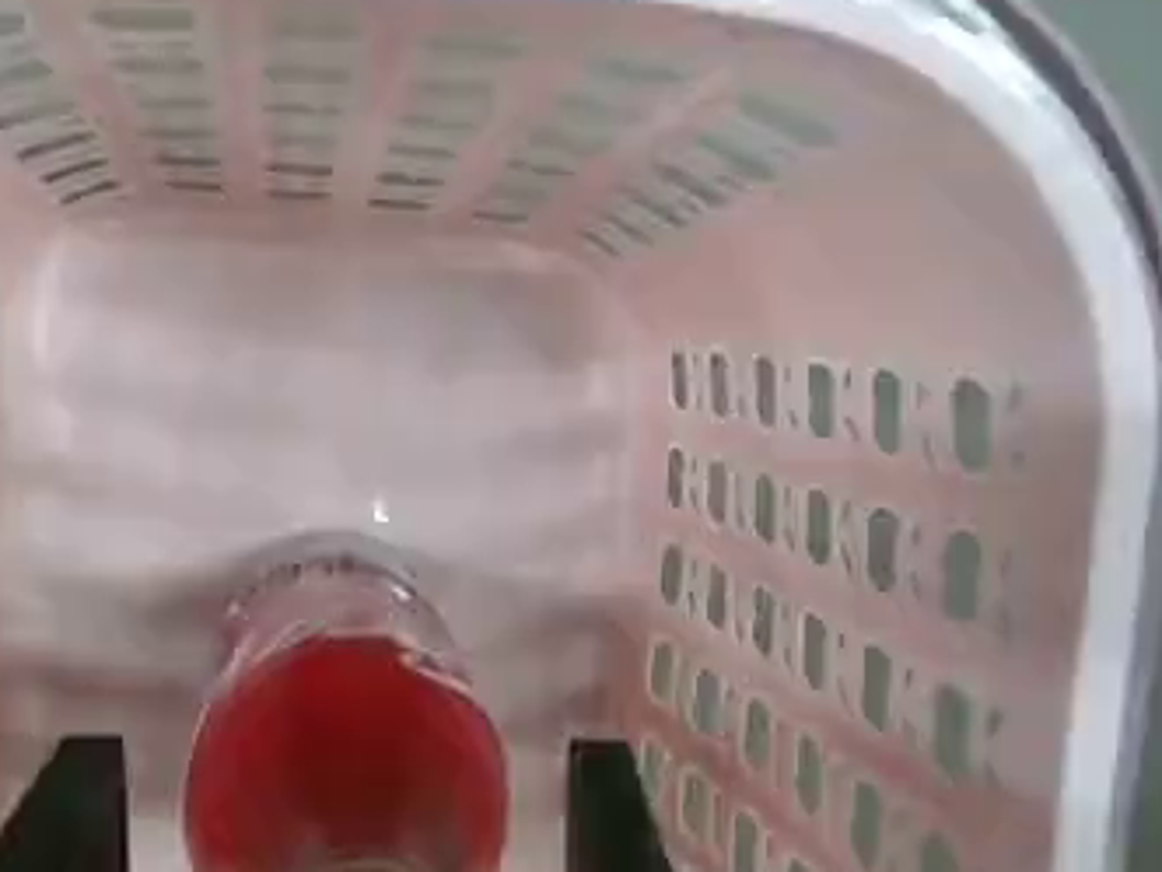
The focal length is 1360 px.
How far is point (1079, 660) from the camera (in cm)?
16.4
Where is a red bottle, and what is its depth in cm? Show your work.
Location: (351, 779)
Edge pixels: (194, 859), (498, 859)
Apparent size = 498 - 194 = 304 px
True size ≈ 4.2 cm
Depth = focal length × true size / apparent size = 1360 × 4.2 / 304 = 18.8 cm
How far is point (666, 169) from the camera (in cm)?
22.7
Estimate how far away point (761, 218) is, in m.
0.227
